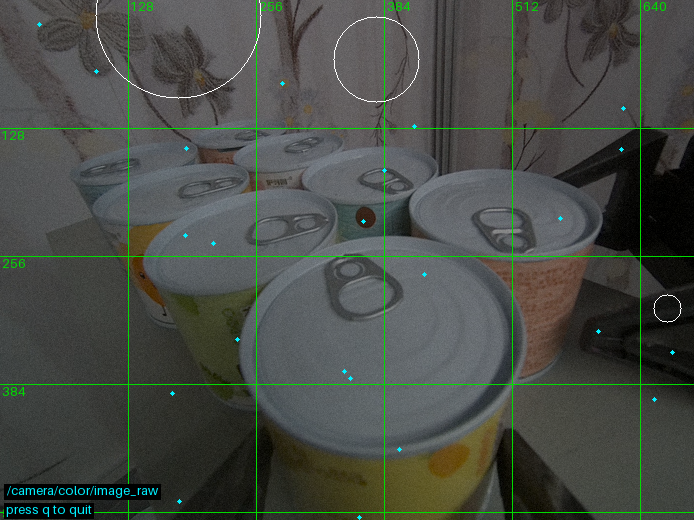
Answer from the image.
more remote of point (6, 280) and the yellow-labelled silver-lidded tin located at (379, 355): point (6, 280)
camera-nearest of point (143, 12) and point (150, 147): point (150, 147)
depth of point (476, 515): 8.9 centimetres
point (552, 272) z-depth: 10.2 centimetres
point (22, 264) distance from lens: 40.4 centimetres
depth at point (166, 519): 11.7 centimetres
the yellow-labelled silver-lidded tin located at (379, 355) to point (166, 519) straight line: 9.7 centimetres
